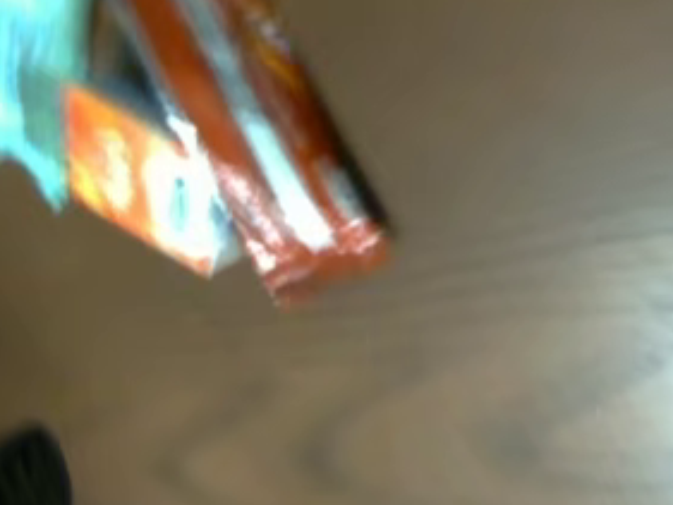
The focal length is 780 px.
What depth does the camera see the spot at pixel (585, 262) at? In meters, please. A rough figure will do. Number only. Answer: 0.24
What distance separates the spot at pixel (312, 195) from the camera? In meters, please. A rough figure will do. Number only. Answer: 0.27
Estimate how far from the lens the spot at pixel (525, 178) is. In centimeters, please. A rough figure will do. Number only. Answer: 24
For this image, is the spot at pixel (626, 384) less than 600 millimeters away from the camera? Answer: Yes.
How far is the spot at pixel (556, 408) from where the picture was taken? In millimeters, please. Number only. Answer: 267
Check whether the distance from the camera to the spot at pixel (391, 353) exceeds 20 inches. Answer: No.
